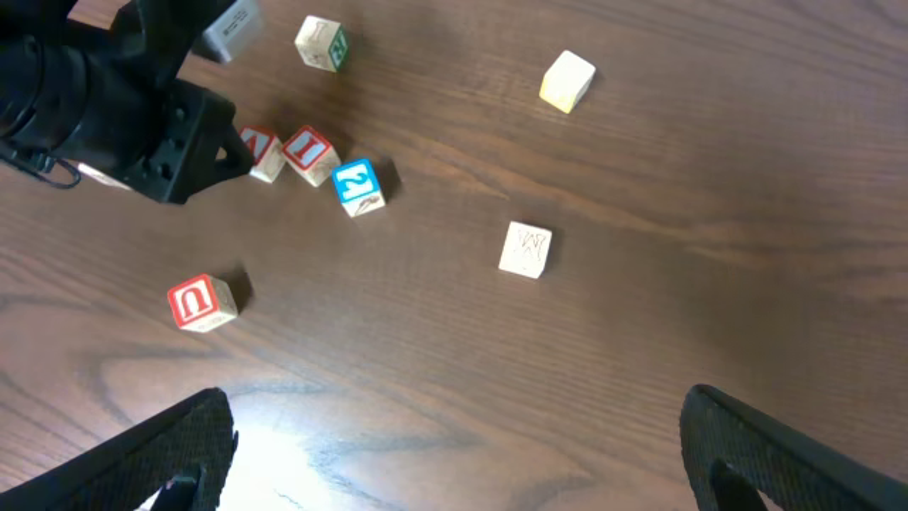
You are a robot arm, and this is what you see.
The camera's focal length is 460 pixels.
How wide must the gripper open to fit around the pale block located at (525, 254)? 3.0cm or so.
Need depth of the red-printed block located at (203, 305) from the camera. The camera is 31.9cm from the red-printed block located at (203, 305).
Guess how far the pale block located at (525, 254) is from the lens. About 32.4cm.
